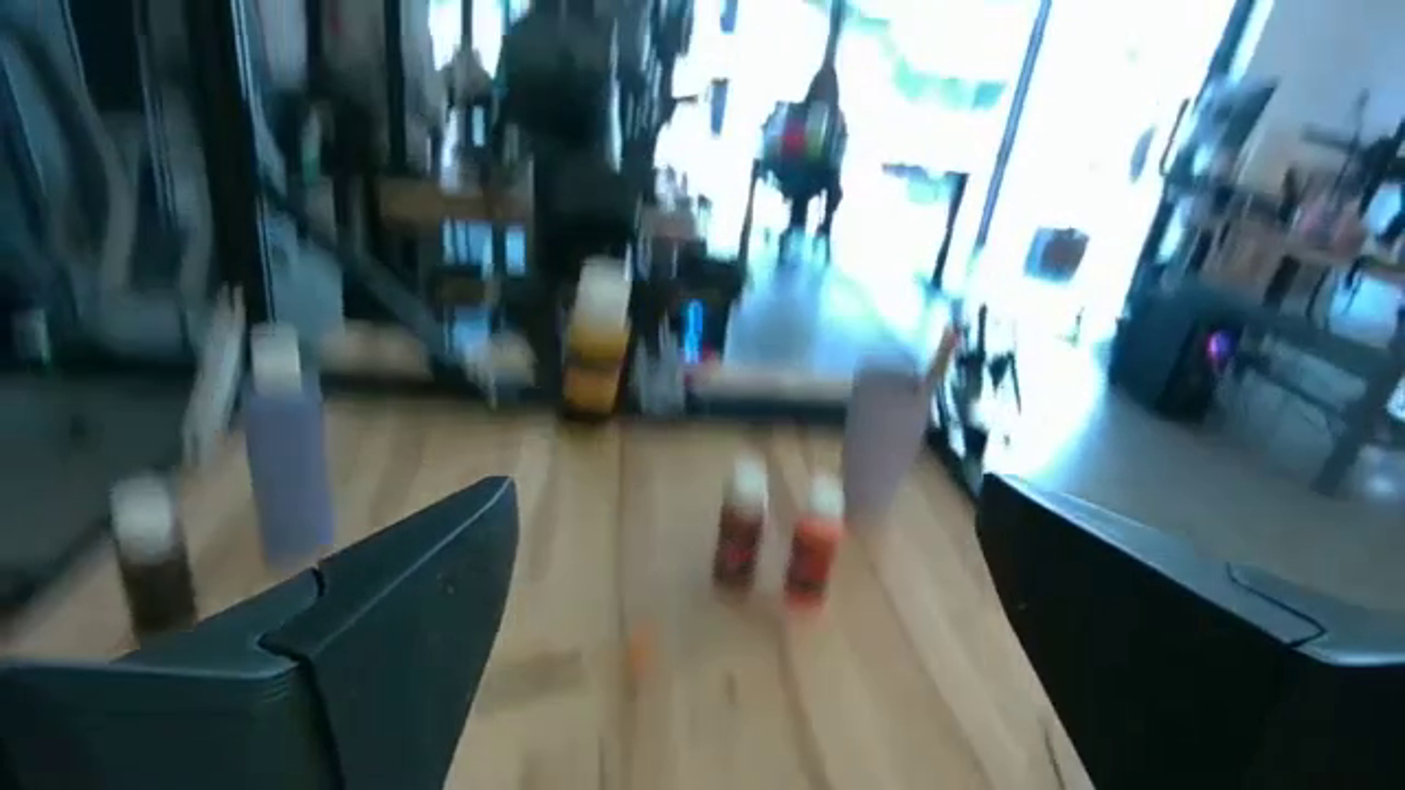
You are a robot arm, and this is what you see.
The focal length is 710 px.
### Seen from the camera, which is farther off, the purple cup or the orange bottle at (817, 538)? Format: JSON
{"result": "purple cup"}

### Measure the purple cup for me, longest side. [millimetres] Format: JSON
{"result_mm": 151}

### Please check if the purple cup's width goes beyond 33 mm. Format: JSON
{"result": true}

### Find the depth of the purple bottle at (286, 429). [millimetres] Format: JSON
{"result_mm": 471}

